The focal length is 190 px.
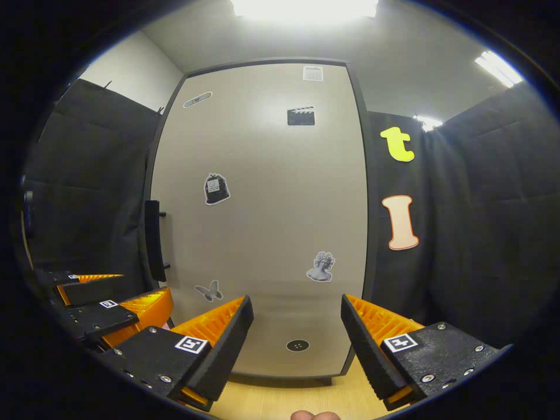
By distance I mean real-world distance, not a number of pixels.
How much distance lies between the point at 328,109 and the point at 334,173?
0.406 feet

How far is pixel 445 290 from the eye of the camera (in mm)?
505

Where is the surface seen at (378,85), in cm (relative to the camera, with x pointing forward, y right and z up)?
(120.7, 88.8, 136.1)

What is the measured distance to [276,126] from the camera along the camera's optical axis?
259 mm

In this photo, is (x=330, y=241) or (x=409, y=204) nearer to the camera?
(x=330, y=241)

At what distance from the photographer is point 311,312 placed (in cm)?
24.2

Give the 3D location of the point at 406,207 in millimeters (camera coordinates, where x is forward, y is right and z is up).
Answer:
(861, 697, 17)

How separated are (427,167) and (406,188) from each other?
19.3 cm

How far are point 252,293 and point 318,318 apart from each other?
11.0 centimetres

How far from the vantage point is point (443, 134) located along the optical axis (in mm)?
628

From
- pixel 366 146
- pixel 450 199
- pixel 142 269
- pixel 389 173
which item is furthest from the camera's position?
pixel 389 173

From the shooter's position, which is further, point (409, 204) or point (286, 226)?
point (409, 204)

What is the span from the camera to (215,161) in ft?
0.89

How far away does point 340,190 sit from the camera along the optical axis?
0.24 metres

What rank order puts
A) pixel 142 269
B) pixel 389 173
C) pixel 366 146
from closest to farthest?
1. pixel 366 146
2. pixel 142 269
3. pixel 389 173

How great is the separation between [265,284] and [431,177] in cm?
98.5

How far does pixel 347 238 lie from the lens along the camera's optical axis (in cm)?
23.7

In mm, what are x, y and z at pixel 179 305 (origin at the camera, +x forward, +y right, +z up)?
(269, -193, -199)

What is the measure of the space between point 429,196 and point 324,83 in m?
0.85

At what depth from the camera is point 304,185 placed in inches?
9.81

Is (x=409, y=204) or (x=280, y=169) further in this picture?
(x=409, y=204)

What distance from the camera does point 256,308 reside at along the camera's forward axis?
25.3cm

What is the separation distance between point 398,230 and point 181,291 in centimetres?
104.2
